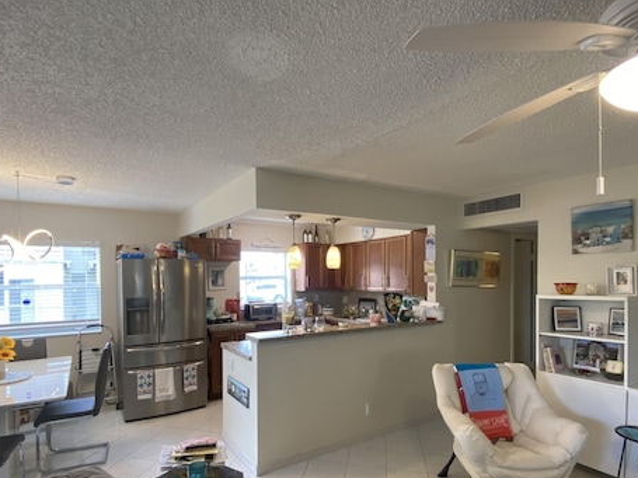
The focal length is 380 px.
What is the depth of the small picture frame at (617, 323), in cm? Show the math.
Edges: (617, 307), (616, 336)
Actual size ≈ 23.8 cm
Apparent size = √((617 - 616)² + (336 - 307)²) = 29 px
Depth = focal length · actual size / apparent size = 380 · 23.8 / 29 = 311.9 cm
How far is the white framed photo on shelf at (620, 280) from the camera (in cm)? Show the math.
Edges: (622, 266), (622, 295)
Actual size ≈ 24.5 cm
Apparent size = 295 - 266 = 29 px
Depth = focal length · actual size / apparent size = 380 · 24.5 / 29 = 321.0 cm
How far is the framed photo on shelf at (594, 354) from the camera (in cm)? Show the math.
Edges: (573, 353), (620, 358)
Actual size ≈ 40.9 cm
Apparent size = √((620 - 573)² + (358 - 353)²) = 47 px
Depth = focal length · actual size / apparent size = 380 · 40.9 / 47 = 330.7 cm
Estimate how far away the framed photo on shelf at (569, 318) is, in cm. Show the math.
Edges: (552, 319), (582, 319)
Actual size ≈ 27.0 cm
Apparent size = 582 - 552 = 30 px
Depth = focal length · actual size / apparent size = 380 · 27.0 / 30 = 342.0 cm
